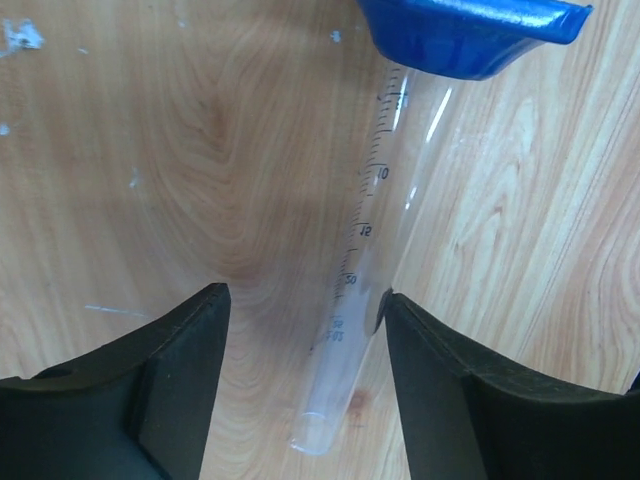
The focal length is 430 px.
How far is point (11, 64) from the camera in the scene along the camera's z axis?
117 mm

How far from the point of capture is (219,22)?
114 mm

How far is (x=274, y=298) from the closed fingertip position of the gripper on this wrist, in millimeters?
15

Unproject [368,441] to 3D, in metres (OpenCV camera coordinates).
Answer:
(0.022, 0.093, 0.198)

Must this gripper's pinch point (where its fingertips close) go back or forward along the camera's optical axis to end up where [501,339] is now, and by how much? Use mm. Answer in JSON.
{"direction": "forward", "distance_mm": 20}

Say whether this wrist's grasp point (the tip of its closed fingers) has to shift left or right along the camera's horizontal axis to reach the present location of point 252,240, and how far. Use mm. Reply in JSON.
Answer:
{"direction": "left", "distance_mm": 18}

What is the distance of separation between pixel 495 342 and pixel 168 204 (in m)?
0.133

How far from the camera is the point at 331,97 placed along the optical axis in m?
0.124

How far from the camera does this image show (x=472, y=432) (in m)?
0.070

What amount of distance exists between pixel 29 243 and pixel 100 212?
0.030m

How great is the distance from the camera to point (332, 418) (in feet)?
0.621

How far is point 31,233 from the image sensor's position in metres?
0.143

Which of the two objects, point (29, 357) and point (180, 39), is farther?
point (29, 357)

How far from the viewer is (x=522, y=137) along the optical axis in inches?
5.14

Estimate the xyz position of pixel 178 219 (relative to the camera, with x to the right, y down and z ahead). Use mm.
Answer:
(-47, -7, 142)

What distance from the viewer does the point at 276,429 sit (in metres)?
0.193

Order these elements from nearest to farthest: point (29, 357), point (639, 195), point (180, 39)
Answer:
point (180, 39) → point (639, 195) → point (29, 357)

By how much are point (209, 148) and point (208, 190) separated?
1.4cm

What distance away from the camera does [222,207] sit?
0.140 metres

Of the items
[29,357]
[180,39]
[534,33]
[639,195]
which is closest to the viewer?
[534,33]

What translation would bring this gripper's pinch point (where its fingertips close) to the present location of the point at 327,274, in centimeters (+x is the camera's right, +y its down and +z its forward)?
(0.7, -0.8, 0.4)

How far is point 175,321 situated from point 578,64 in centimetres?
12.9

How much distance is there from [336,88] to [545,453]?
101mm

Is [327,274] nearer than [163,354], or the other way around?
[163,354]

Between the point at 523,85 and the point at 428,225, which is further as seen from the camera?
the point at 428,225

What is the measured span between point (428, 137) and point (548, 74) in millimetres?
36

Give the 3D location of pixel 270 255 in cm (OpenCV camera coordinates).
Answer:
(-1.7, 0.5, 14.9)
